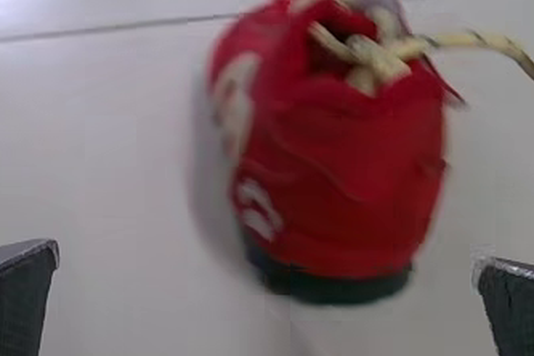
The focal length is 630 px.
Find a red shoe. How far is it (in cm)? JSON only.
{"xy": [324, 87], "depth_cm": 14.0}
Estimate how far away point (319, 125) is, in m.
0.141
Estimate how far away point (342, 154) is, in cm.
14.1
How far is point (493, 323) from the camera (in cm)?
9.5
